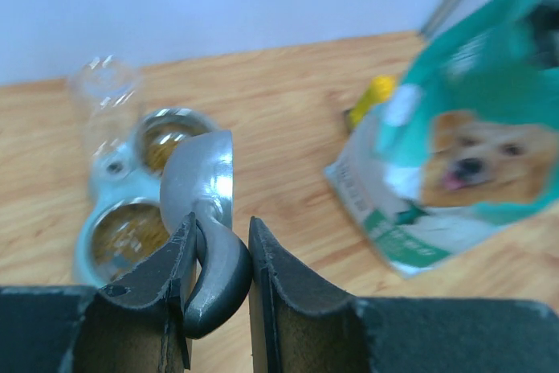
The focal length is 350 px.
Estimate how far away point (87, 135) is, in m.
0.397
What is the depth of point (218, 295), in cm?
10.5
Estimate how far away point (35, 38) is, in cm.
50.5
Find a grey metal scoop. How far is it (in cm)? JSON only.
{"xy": [197, 183], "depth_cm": 18.1}
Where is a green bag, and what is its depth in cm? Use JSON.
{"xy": [445, 171], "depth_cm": 34.1}
